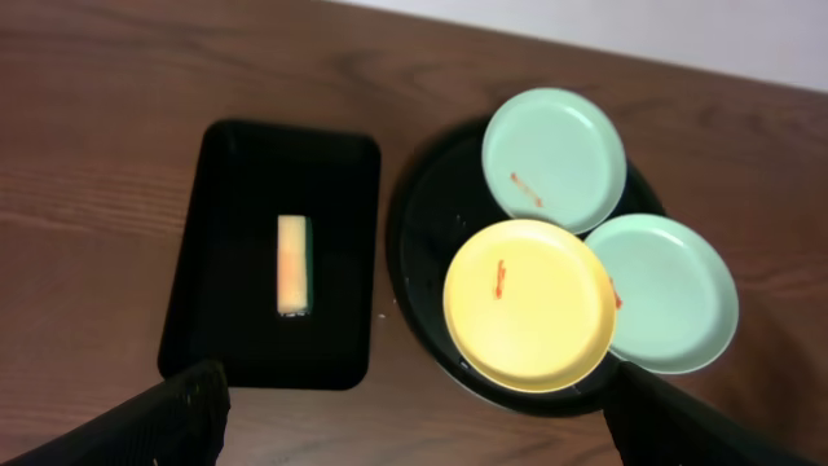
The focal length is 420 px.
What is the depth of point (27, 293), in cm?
40.1
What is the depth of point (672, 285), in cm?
50.0
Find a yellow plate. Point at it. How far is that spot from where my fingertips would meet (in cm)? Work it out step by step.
Where the fingertips would meet: pixel (413, 382), depth ≈ 9.5 cm
Yellow plate: pixel (527, 291), depth ≈ 46.8 cm
Forward = object depth - fingertip depth = 46.8 - 9.5 = 37.3 cm
Right of the fingertips ≈ 12.3 cm
Down from the fingertips ≈ 3.1 cm
Straight-line distance = sqrt(forward^2 + right^2 + down^2) = sqrt(37.3^2 + 12.3^2 + 3.1^2) = 39.4 cm
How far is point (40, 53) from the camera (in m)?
0.47
